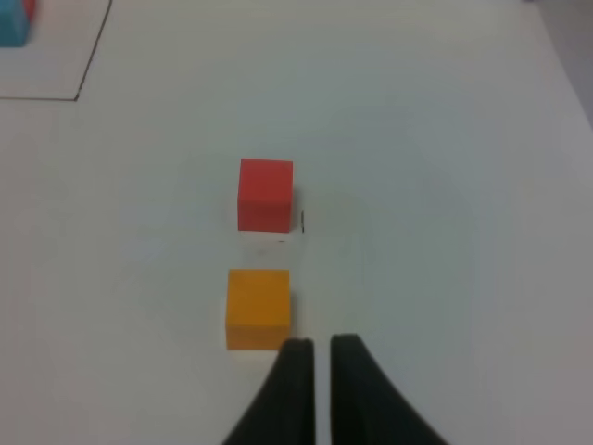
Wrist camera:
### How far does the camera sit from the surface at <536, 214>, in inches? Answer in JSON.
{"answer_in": 18.5}

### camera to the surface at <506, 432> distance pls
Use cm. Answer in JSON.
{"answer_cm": 35.5}

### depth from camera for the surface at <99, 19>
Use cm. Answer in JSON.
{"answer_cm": 59.4}

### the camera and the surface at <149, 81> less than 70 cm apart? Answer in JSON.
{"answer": true}

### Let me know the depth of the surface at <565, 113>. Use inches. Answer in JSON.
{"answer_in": 21.8}

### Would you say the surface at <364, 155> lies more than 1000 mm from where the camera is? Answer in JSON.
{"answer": false}

